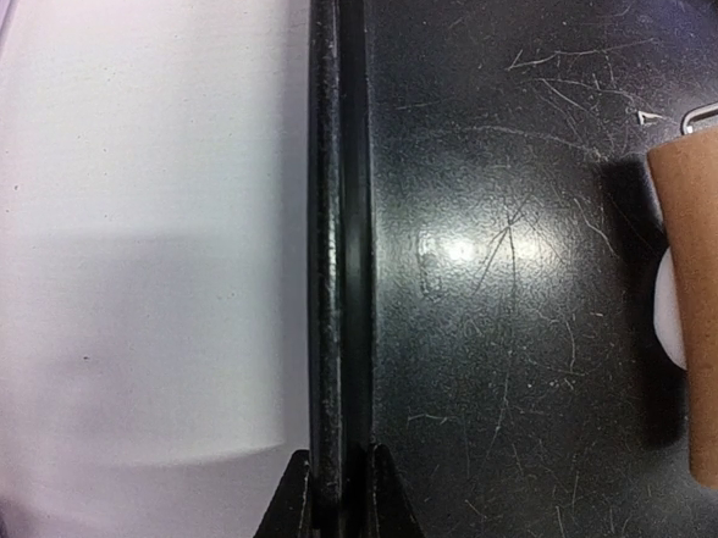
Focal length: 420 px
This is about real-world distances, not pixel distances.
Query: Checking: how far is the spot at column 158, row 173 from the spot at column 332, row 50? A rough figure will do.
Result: 54mm
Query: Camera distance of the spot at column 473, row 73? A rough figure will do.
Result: 105mm
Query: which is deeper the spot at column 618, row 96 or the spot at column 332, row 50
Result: the spot at column 618, row 96
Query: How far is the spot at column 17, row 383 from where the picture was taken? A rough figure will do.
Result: 90mm
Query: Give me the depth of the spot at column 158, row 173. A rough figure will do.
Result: 96mm
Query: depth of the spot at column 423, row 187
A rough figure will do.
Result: 102mm
